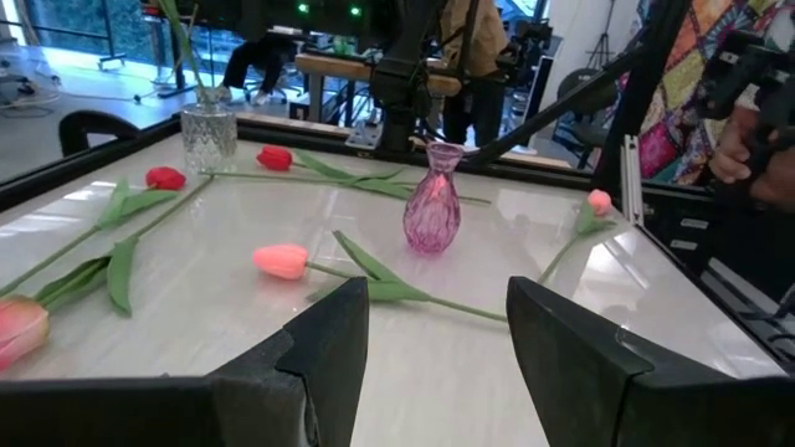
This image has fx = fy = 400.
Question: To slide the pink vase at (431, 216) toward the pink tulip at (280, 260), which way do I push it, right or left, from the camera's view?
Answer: left

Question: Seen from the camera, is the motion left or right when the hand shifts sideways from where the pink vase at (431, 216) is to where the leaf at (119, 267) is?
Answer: left

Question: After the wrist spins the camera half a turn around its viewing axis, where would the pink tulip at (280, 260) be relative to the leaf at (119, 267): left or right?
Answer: left

